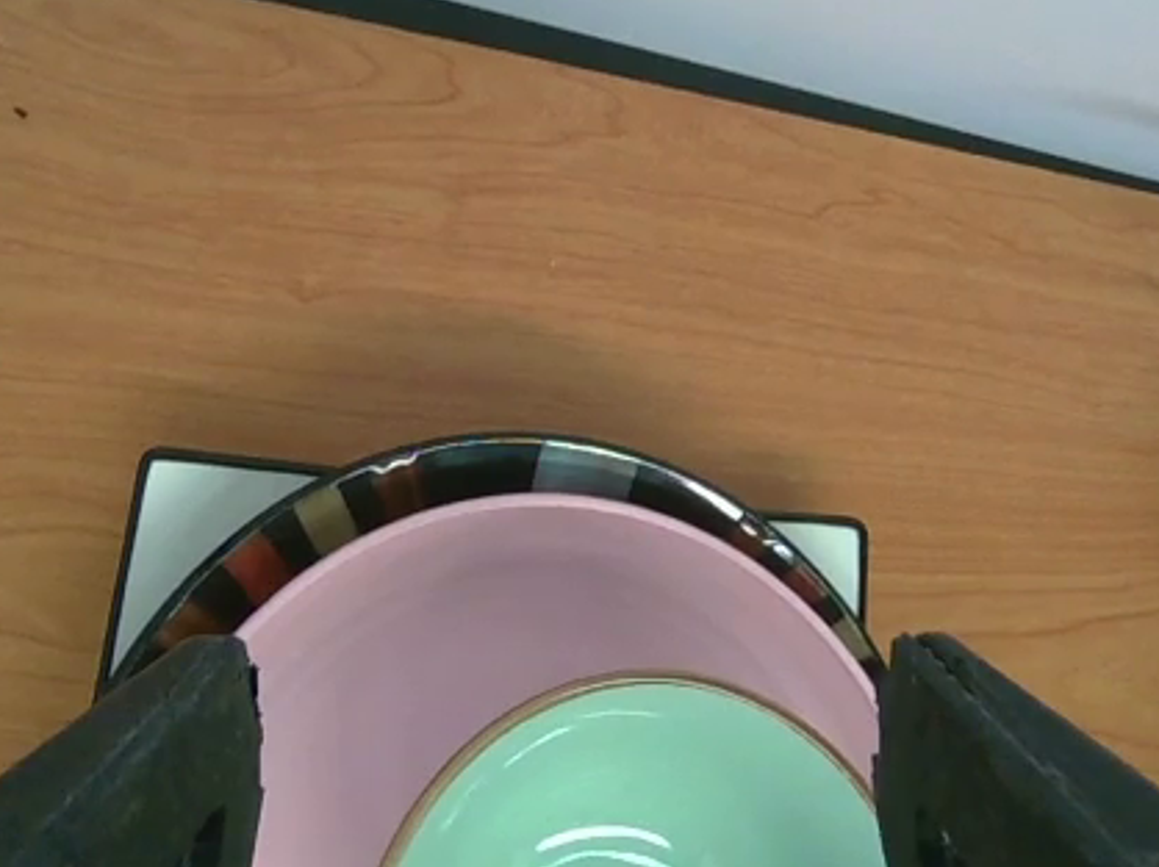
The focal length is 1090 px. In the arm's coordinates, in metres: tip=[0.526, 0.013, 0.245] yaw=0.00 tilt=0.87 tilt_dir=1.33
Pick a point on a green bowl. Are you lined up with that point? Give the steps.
Green bowl: at (641, 821)
Spot straight below the gripper: (350, 745)
Error right in the picture ≈ 0.064 m
Error up in the picture ≈ -0.016 m
Picture right, in the arm's axes = (cos(yaw), sin(yaw)) = (cos(0.00), sin(0.00)) = (1.000, 0.000)
Picture up, in the arm's axes = (-sin(yaw), cos(yaw)) = (0.000, 1.000)
Move = error right × picture right + error up × picture up = 0.064 × (1.000, 0.000) + (-0.016) × (0.000, 1.000) = (0.064, -0.016) m
Target = tip + move = (0.526, 0.013) + (0.064, -0.016) = (0.590, -0.003) m
Length of the move = √(0.064² + (-0.016)²) = 0.066 m
Lined up (within 0.02 m)? 0.066 ≥ 0.02, so no
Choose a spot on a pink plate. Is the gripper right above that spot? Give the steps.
Pink plate: at (481, 605)
Spot straight below the gripper: (350, 745)
Error right in the picture ≈ 0.031 m
Error up in the picture ≈ 0.034 m
Picture right, in the arm's axes = (cos(yaw), sin(yaw)) = (cos(0.00), sin(0.00)) = (1.000, 0.000)
Picture up, in the arm's axes = (-sin(yaw), cos(yaw)) = (0.000, 1.000)
Move = error right × picture right + error up × picture up = 0.031 × (1.000, 0.000) + 0.034 × (0.000, 1.000) = (0.031, 0.034) m
Target = tip + move = (0.526, 0.013) + (0.031, 0.034) = (0.557, 0.047) m
Length of the move = √(0.031² + 0.034²) = 0.046 m
Lined up (within 0.02 m)? 0.046 ≥ 0.02, so no
